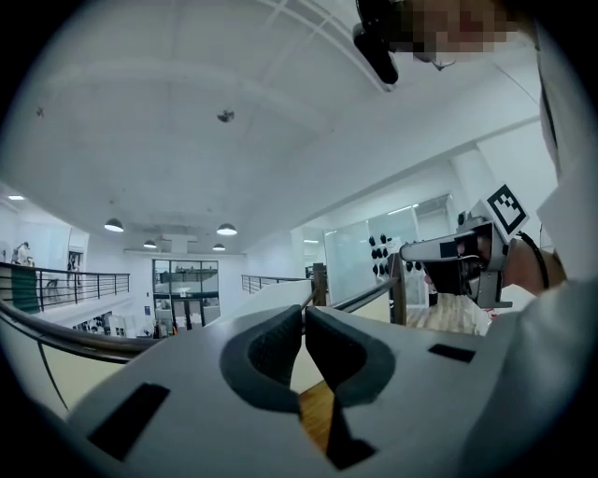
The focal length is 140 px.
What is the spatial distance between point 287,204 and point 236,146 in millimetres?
1590

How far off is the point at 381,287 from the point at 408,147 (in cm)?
154.2

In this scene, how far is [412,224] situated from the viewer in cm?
270.2

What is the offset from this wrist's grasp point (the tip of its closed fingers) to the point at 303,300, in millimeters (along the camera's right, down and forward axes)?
(33, 1040, 2198)

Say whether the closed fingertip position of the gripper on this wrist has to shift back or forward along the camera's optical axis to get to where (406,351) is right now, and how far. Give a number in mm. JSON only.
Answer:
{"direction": "back", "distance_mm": 68}

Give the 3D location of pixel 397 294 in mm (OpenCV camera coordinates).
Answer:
(1033, 618, 1274)

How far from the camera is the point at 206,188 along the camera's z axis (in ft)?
10.238

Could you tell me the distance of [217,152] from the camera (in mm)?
2287

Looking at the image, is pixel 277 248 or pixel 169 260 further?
pixel 169 260

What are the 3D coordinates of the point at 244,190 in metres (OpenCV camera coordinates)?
(-1.514, -1.237, 3.536)

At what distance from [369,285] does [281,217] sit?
2.819 metres

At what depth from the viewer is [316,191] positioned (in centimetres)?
240.2

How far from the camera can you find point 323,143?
90.54 inches

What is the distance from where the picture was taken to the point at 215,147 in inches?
84.99

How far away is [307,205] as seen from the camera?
101.09 inches

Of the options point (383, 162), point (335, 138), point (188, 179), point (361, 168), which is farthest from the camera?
point (188, 179)

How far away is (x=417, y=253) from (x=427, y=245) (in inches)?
0.67

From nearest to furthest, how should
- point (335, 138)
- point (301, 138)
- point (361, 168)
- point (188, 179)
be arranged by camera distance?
point (361, 168) → point (335, 138) → point (301, 138) → point (188, 179)

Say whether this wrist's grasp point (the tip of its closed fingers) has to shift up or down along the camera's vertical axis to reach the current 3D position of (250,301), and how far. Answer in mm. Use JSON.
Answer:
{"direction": "down", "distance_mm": 843}

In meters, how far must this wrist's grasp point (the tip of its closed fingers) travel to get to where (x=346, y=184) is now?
2.077

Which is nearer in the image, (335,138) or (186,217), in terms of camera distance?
(335,138)

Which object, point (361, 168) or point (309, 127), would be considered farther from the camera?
point (309, 127)

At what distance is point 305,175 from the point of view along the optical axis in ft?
8.779

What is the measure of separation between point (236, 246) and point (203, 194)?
2967 mm

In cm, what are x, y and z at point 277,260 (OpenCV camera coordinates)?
(-70.0, 68.3, 408.3)

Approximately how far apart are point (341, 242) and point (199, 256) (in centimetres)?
576.5

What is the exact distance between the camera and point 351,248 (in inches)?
155.73
